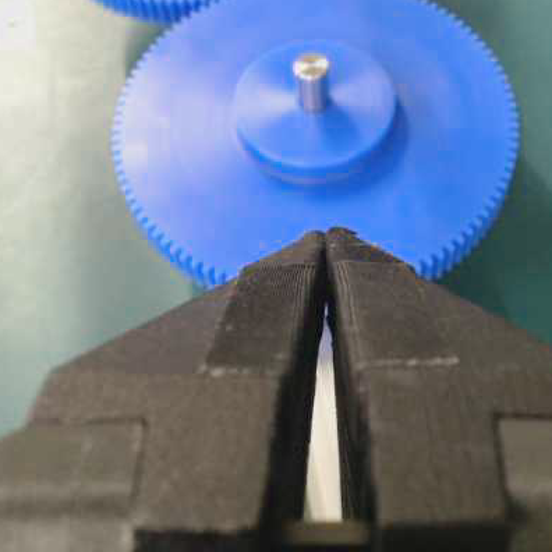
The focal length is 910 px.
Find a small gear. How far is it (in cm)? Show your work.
Position in the image: (307, 105)
Edge pixels: (113, 136), (517, 123)
Apparent span = sqrt((517 - 113)**2 + (136 - 123)**2) = 404 px
Real span ~ 14.9 cm
Distance = focal length * real span / apparent span = 910 * 14.9 / 404 = 33.6 cm
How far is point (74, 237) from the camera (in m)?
0.372
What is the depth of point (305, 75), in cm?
31.3
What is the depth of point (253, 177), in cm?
32.5
